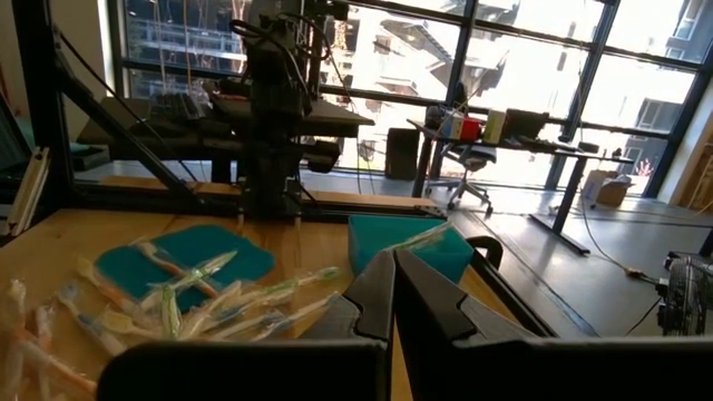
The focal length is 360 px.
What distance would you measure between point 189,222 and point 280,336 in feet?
1.113

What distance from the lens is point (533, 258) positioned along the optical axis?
2729 millimetres

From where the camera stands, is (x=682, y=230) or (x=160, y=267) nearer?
(x=160, y=267)

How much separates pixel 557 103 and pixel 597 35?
0.767 meters

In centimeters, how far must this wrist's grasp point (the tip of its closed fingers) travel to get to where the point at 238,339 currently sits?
35.4

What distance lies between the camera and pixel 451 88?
3769 millimetres

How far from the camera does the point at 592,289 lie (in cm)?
241.3

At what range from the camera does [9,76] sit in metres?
2.878

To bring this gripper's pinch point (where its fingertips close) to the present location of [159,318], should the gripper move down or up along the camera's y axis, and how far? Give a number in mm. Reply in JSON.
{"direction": "down", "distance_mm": 108}

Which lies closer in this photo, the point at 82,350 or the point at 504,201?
the point at 82,350

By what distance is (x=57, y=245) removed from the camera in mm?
521

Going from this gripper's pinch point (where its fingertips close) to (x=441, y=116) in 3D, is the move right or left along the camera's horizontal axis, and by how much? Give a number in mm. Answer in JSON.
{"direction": "right", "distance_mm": 565}

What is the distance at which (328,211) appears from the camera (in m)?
0.759

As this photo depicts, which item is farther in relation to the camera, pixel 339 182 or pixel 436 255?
pixel 339 182

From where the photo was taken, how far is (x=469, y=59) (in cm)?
372.2

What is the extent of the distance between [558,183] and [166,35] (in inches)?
180.82

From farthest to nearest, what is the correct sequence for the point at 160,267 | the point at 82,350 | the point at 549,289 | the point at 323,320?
the point at 549,289
the point at 160,267
the point at 82,350
the point at 323,320

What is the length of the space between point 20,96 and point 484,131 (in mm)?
3702

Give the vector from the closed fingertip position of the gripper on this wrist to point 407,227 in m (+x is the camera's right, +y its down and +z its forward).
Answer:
(0.066, 0.030, 0.537)

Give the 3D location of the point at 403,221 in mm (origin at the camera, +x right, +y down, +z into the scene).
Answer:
(71, 36, 645)

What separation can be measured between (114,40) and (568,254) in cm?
434.1

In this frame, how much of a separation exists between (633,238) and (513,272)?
5.890 feet

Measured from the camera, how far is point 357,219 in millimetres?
623

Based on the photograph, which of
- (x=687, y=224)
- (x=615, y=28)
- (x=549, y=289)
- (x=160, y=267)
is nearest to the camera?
(x=160, y=267)

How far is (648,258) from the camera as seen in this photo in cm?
302.3

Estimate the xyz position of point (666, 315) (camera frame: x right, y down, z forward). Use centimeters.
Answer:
(131.6, 50.2, 155.5)

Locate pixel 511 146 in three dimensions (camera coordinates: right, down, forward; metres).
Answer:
(1.038, -0.381, 2.531)
